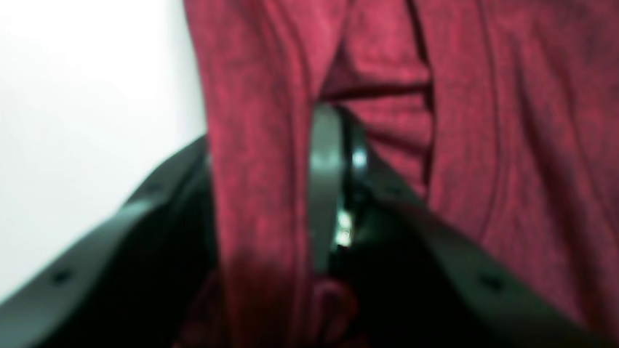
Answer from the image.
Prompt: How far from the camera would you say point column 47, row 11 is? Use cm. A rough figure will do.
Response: 10 centimeters.

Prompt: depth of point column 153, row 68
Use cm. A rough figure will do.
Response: 11 centimeters.

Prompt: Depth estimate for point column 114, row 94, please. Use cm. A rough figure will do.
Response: 11 centimeters.

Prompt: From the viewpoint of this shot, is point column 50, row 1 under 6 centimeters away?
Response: No.

